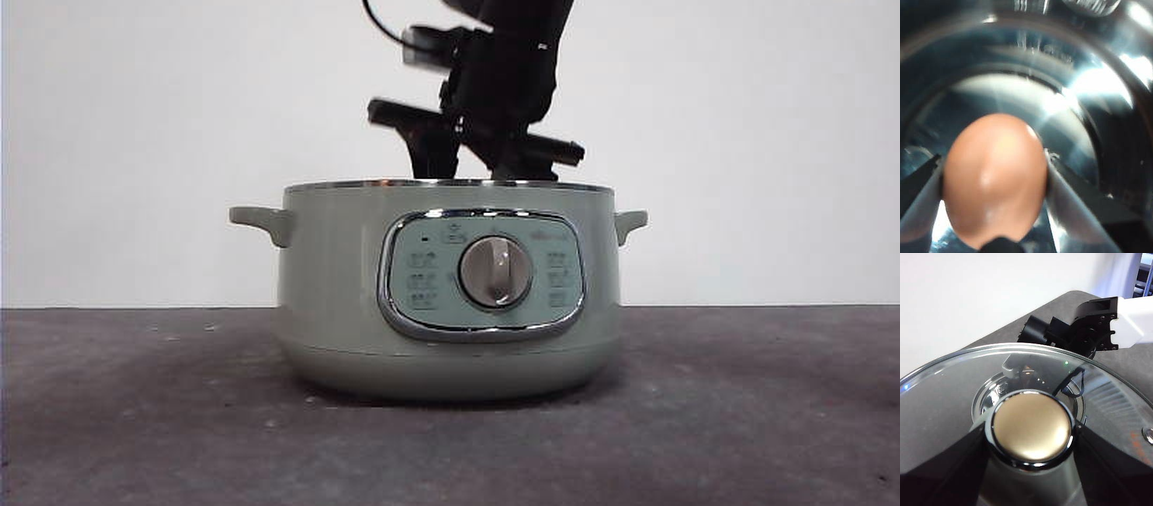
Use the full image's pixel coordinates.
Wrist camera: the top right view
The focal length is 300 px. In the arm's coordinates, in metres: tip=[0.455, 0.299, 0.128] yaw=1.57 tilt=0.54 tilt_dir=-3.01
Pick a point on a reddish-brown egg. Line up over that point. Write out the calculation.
Reddish-brown egg: pixel (994, 197)
Going straight down, the gripper lands at: (1000, 175)
Gap right in the picture ≈ 0.000 m
Gap up in the picture ≈ -0.006 m
Picture right, in the arm's axes = (cos(yaw), sin(yaw)) = (cos(1.57), sin(1.57)) = (0.001, 1.000)
Picture up, in the arm's axes = (-sin(yaw), cos(yaw)) = (-1.000, 0.001)
Move = gap right * picture right + gap up * picture up = 0.000 * (0.001, 1.000) + (-0.006) * (-1.000, 0.001) = (0.006, 0.000) m
New position = tip + move = (0.455, 0.299) + (0.006, 0.000) = (0.461, 0.299) m
Length of the move = sqrt(0.006^2 + 0.000^2) = 0.006 m
Lined up to begin with (within 0.02 m)? 0.006 < 0.02, so yes
